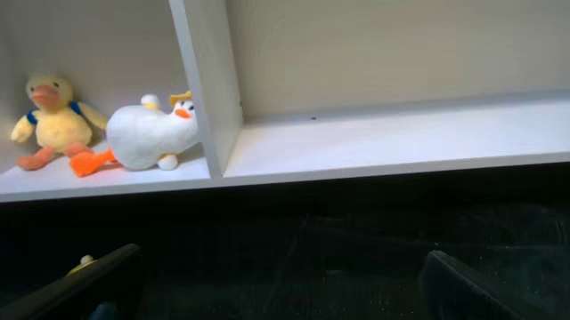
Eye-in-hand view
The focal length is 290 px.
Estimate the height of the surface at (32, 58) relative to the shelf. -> about 12.6 centimeters
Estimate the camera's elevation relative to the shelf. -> about 15.8 centimeters
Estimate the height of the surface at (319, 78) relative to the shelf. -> about 5.1 centimeters
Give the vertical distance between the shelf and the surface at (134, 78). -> about 8.3 centimeters
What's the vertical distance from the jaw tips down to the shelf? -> about 8.4 centimeters
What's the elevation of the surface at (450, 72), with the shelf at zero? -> about 4.2 centimeters
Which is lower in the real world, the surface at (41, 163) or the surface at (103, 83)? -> the surface at (41, 163)
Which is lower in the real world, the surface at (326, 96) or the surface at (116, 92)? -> the surface at (326, 96)
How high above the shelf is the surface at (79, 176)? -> about 0.0 centimeters
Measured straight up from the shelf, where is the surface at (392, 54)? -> about 7.7 centimeters
